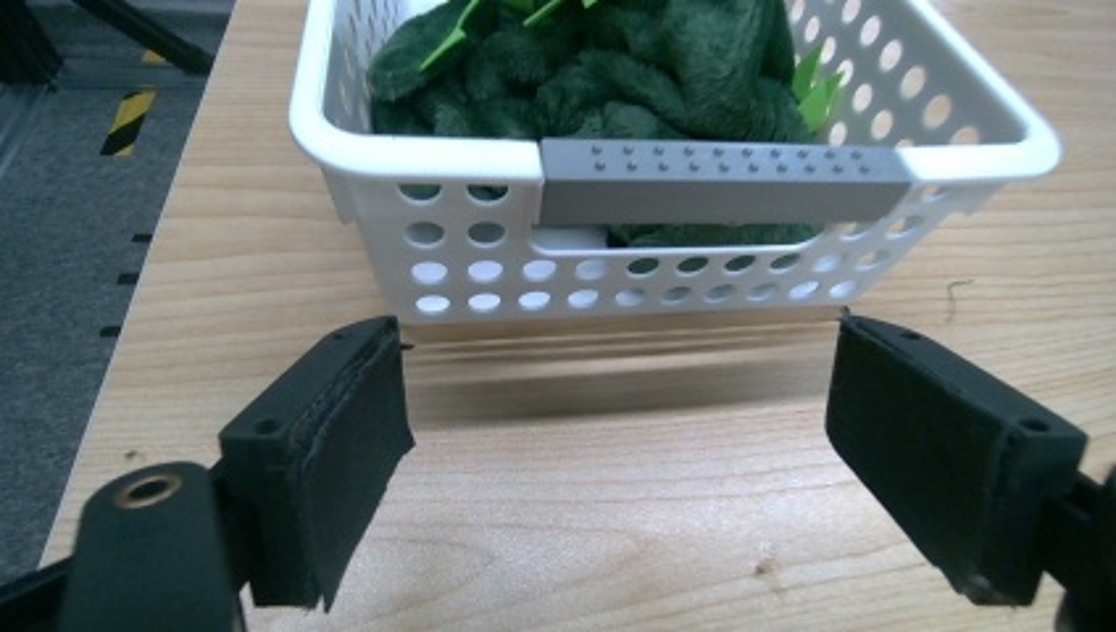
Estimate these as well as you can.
If an editor dragged the two together until they overlapped, respecting occlusion by depth, which of the grey handle or the dark green plush toy would stay fully visible? Answer in JSON.
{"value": "the grey handle"}
In pixel coordinates where y counts downward from the top row, which of the grey handle or the dark green plush toy has the larger y value? Answer in JSON.
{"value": "the grey handle"}
If depth is the z coordinate along the optical axis, pointing away from the lens, is the depth of the grey handle lower than that of the dark green plush toy? Answer in JSON.
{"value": "yes"}
